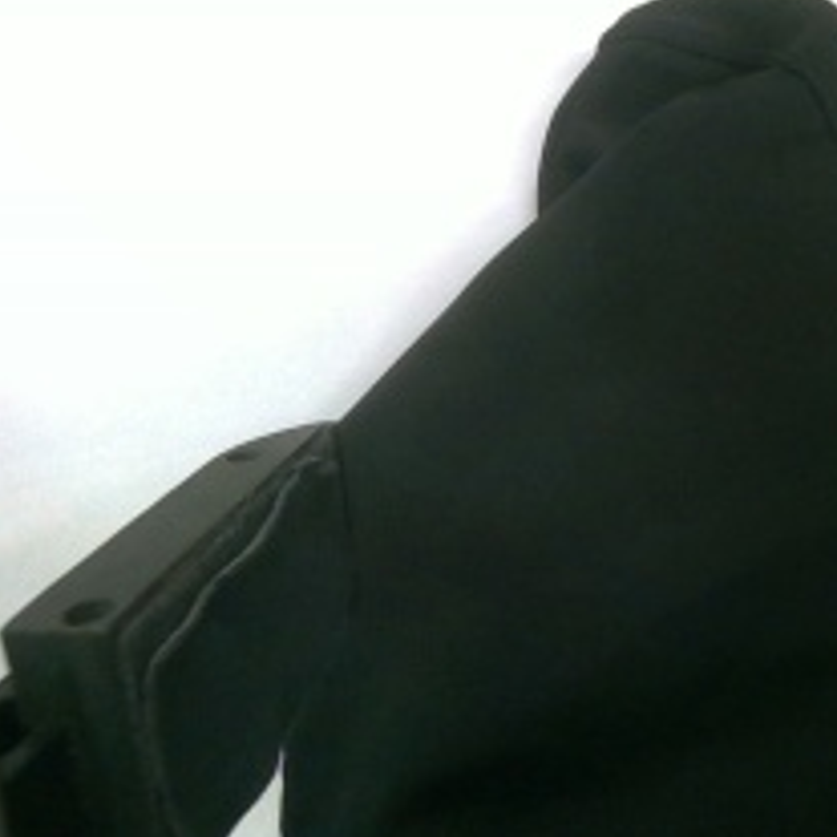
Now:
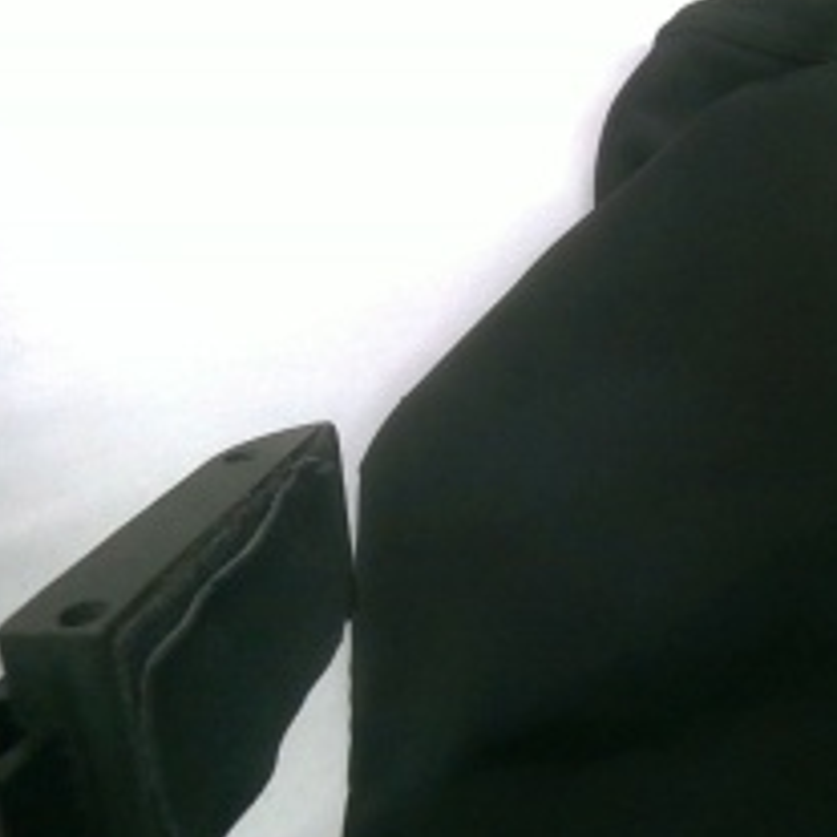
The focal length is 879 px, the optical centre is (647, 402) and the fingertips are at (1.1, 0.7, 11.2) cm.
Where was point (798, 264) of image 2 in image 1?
[748, 276]
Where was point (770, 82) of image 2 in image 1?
[710, 89]
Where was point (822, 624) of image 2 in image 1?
[775, 647]
